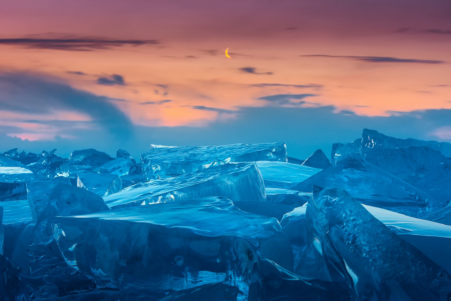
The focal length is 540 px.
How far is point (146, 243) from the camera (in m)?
2.33
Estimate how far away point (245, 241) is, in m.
2.23
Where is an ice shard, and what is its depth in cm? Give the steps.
Position in the image: (171, 244)
Edge pixels: (59, 245), (288, 244)
Size in the image = √((288 − 59)² + (245 − 244)²) = 229 px
Actual size ≈ 100.0 cm
Depth = focal length × actual size / size in the image = 540 × 100.0 / 229 = 235.8 cm
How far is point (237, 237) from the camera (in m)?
2.23
